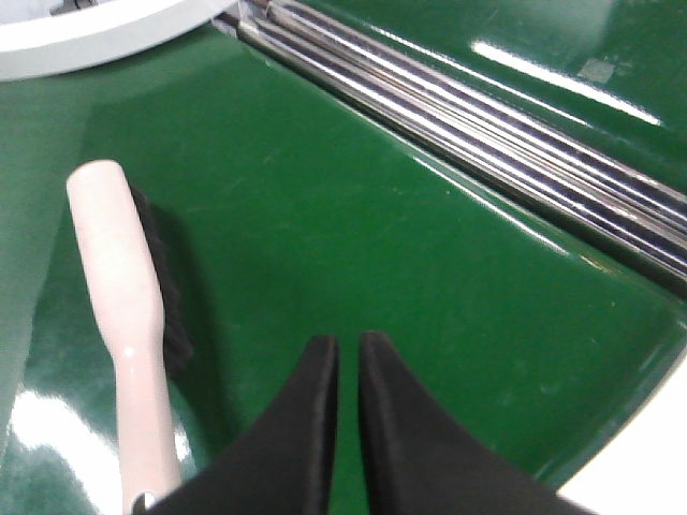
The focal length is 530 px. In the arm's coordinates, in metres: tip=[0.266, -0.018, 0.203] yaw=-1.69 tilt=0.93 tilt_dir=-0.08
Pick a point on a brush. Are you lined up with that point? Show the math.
Brush: pixel (125, 290)
Spot straight below the gripper: (355, 491)
Gap right in the image ≈ -0.126 m
Gap up in the image ≈ 0.095 m
Image right, in the arm's axes = (cos(yaw), sin(yaw)) = (cos(-1.69), sin(-1.69)) = (-0.119, -0.993)
Image up, in the arm's axes = (-sin(yaw), cos(yaw)) = (0.993, -0.119)
Move = gap right · image right + gap up · image up = -0.126 · (-0.119, -0.993) + 0.095 · (0.993, -0.119) = (0.109, 0.114) m
Goal = tip + move = (0.266, -0.018) + (0.109, 0.114) = (0.375, 0.096) m
Distance to move = √(0.109² + 0.114²) = 0.158 m
Lined up (within 0.02 m)? 0.158 ≥ 0.02, so no
